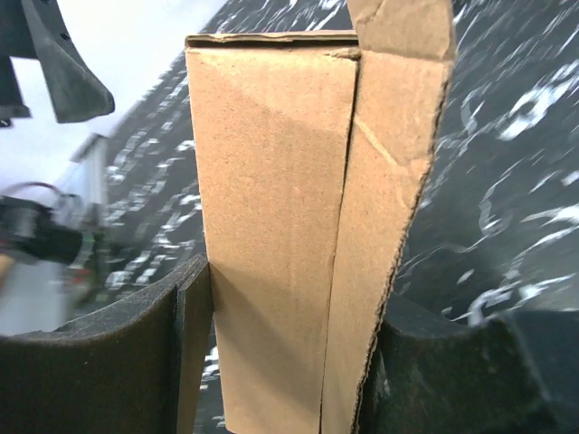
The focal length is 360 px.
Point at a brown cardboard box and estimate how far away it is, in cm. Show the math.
Location: (317, 124)
Edge pixels: (318, 31), (357, 406)
Apparent size = √((357 − 318)² + (406 − 31)²) = 377 px
True size ≈ 9.7 cm
Depth = focal length × true size ÷ apparent size = 360 × 9.7 ÷ 377 = 9.3 cm
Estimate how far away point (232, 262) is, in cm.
12.2
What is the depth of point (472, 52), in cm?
31.4
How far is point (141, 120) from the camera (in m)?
0.69
